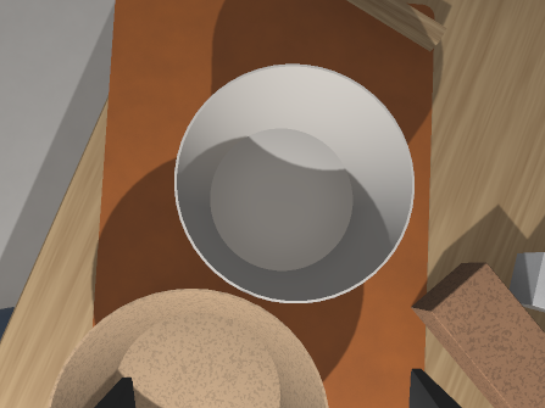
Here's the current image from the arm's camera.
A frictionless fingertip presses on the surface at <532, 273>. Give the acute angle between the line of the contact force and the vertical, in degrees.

About 90°.

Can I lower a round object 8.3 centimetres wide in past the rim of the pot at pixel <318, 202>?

Yep.

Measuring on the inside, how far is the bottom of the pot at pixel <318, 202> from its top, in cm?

About 10.9 centimetres.

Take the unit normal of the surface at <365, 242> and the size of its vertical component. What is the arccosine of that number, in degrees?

About 79°.

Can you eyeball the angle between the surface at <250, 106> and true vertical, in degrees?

About 11°.

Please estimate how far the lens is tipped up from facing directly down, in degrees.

About 8°.

